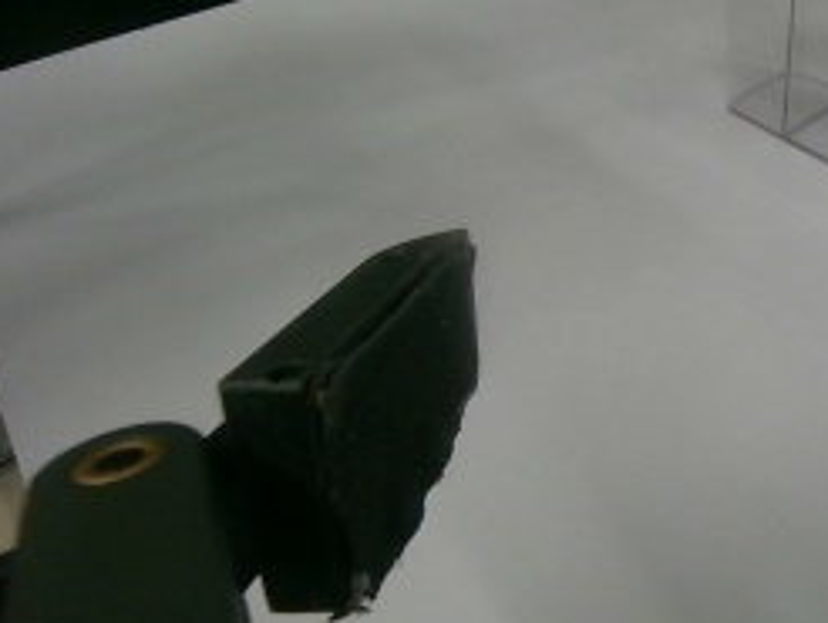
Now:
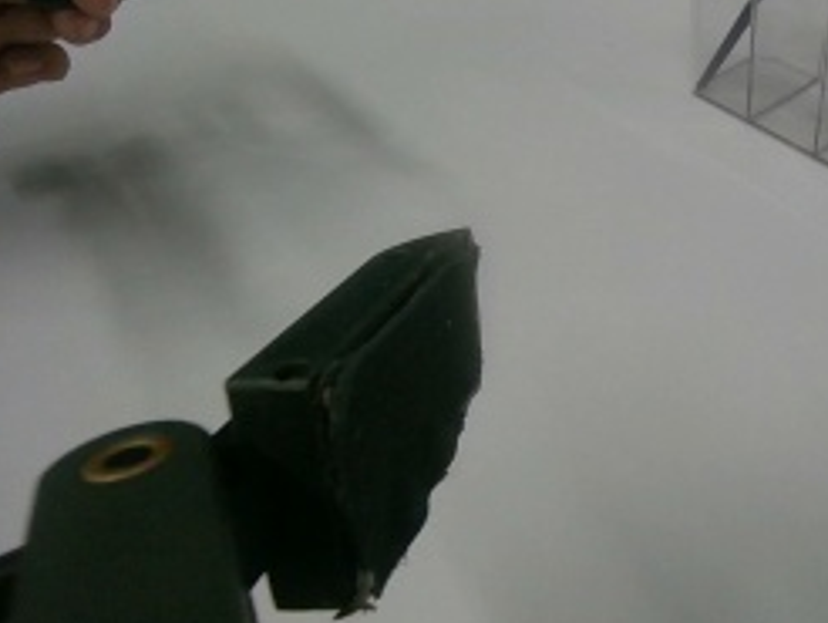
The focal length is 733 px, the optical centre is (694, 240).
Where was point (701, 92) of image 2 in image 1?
[736, 109]
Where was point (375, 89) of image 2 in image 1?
[415, 107]
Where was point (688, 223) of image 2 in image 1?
[727, 239]
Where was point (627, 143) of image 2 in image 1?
[664, 159]
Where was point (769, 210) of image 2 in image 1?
[806, 226]
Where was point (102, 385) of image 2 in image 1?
[170, 401]
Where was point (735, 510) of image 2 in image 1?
[786, 522]
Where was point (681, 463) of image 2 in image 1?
[731, 476]
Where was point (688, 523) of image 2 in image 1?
[741, 535]
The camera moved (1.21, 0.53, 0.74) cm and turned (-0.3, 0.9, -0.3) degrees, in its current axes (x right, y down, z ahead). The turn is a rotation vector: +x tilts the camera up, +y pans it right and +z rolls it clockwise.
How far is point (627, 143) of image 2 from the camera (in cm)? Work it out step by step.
Match in image 1: (664, 159)
Lens distortion: small
With the camera's turn undone = (664, 159) rotated by (0.3, -0.9, 0.3) degrees = (653, 155)
Disparity in x = 653 − 627 = 26 px
Pixels from centre = 653 − 694 = -41 px
Depth = (focal length × move right − pixels from centre × move ahead) ÷ disparity = (733 × 1.21 − (-41) × 0.74) ÷ 26 = (886.93 − (-30.34)) ÷ 26 = 917.27 ÷ 26 = 35.3 cm
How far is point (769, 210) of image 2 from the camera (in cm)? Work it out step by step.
Match in image 1: (806, 226)
Lens distortion: small
With the camera's turn undone = (806, 226) rotated by (0.3, -0.9, 0.3) degrees = (794, 223)
Disparity in x = 794 − 769 = 25 px
Pixels from centre = 794 − 694 = 100 px
Depth = (focal length × move right − pixels from centre × move ahead) ÷ disparity = (733 × 1.21 − 100 × 0.74) ÷ 25 = (886.93 − 74) ÷ 25 = 812.93 ÷ 25 = 32.5 cm
